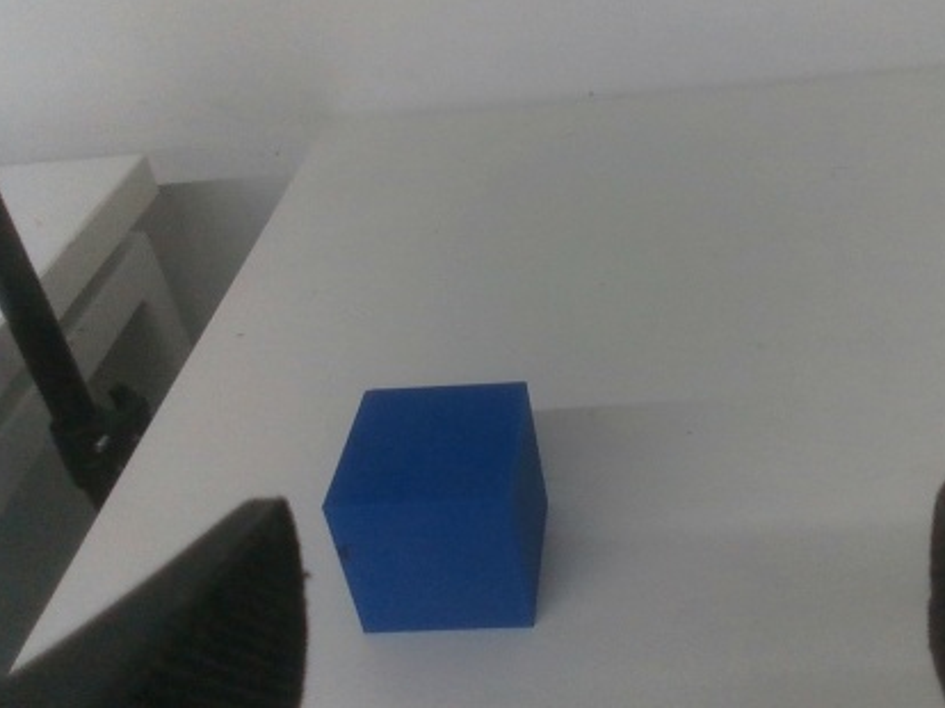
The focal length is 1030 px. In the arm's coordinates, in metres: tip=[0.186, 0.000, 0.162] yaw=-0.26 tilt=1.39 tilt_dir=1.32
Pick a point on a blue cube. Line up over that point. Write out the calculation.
Blue cube: at (439, 499)
Going straight down, the gripper lands: below the image
Error right in the image ~ -0.048 m
Error up in the image ~ 0.103 m
Image right, in the arm's axes = (cos(yaw), sin(yaw)) = (cos(-0.26), sin(-0.26)) = (0.966, -0.257)
Image up, in the arm's axes = (-sin(yaw), cos(yaw)) = (0.257, 0.966)
Move = error right * image right + error up * image up = -0.048 * (0.966, -0.257) + 0.103 * (0.257, 0.966) = (-0.020, 0.112) m
Target = tip + move = (0.186, 0.000) + (-0.020, 0.112) = (0.166, 0.112) m
Length of the move = sqrt((-0.020)**2 + 0.112**2) = 0.114 m
Already lined up (within 0.02 m)? 0.114 >= 0.02, so no
